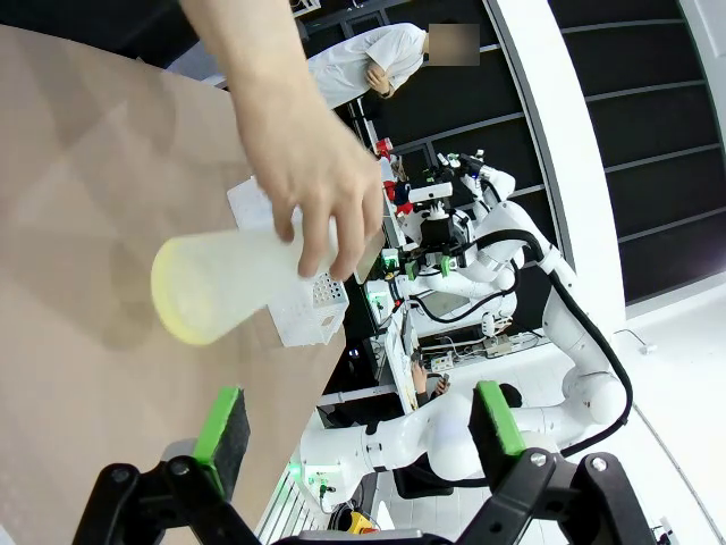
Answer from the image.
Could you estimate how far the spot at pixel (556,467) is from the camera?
0.3ft.
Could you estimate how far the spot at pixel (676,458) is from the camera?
7.6ft.
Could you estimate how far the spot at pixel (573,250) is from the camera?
13.6ft.
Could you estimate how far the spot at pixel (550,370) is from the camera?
13.4ft.
